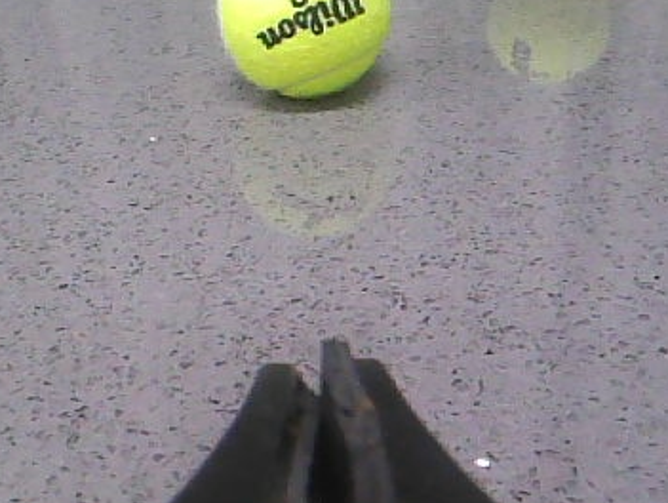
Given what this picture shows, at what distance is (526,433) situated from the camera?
205 mm

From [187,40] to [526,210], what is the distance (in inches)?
8.86

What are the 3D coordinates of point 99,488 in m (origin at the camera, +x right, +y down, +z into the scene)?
(-0.049, 0.050, 0.198)

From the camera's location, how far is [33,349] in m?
0.24

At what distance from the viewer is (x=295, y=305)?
251 millimetres

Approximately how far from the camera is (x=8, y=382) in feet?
0.75

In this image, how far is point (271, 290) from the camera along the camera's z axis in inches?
10.15

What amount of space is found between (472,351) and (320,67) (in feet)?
0.52

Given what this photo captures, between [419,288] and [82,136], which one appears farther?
[82,136]

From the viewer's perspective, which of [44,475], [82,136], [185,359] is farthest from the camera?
[82,136]

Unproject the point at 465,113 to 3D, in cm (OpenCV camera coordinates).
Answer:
(5.0, -5.3, 35.5)

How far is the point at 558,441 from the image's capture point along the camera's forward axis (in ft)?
0.67

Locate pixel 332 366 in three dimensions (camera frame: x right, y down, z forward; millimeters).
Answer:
(0, 15, 119)

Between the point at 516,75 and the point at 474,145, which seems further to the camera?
the point at 516,75

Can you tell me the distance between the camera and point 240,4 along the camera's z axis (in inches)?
13.64

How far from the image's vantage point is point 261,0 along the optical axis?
1.121 feet

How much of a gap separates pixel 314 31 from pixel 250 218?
0.288 ft

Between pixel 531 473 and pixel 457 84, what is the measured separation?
217 millimetres

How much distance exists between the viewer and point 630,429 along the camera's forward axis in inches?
8.06

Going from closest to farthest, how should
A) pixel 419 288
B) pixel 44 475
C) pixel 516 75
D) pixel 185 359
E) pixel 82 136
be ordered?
1. pixel 44 475
2. pixel 185 359
3. pixel 419 288
4. pixel 82 136
5. pixel 516 75

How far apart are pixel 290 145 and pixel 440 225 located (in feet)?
0.26

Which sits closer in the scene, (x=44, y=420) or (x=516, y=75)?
(x=44, y=420)

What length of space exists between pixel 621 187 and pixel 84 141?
194 millimetres
